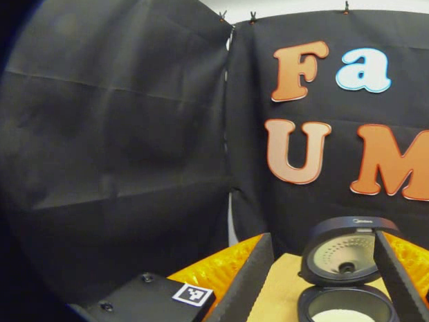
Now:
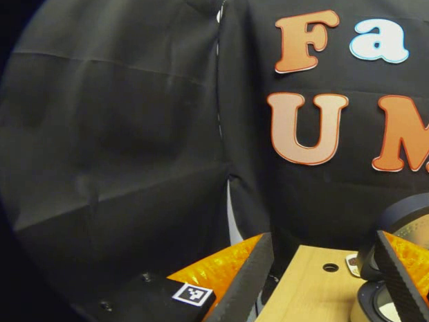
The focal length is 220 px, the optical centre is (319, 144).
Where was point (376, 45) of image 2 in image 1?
[360, 75]
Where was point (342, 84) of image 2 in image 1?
[328, 112]
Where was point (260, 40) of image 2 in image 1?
[262, 68]
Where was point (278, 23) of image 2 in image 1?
[276, 53]
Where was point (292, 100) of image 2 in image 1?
[284, 126]
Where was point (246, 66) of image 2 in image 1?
[249, 93]
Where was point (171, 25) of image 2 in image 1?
[182, 57]
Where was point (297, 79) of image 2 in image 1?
[290, 107]
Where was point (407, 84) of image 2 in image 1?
[388, 112]
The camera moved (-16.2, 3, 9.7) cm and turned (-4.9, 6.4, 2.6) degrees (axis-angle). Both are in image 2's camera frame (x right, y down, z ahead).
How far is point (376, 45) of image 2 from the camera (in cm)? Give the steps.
In image 1: (360, 75)
Lens distortion: too large to triangulate
Estimated depth ~ 77.2 cm
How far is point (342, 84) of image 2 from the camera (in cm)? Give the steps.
In image 1: (328, 112)
Lens distortion: too large to triangulate
Estimated depth ~ 80.7 cm
